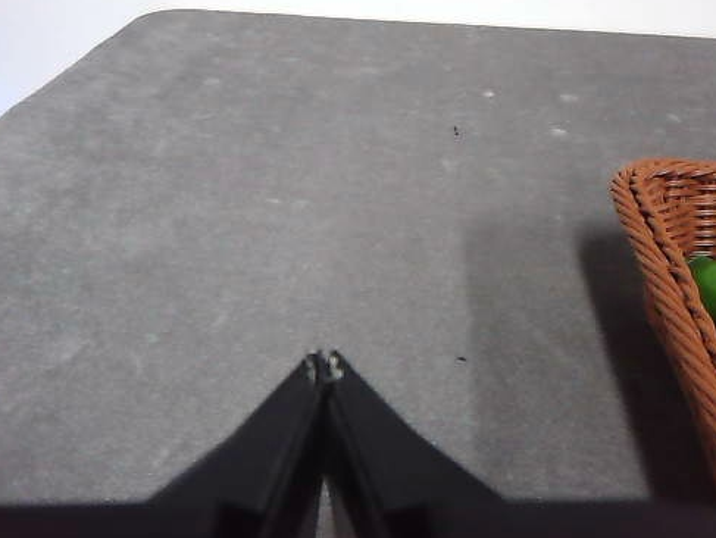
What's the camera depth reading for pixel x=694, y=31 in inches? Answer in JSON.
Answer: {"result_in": 27.6}
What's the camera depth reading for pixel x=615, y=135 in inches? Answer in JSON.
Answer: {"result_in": 19.7}
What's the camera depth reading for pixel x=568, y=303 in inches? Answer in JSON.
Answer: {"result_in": 13.4}
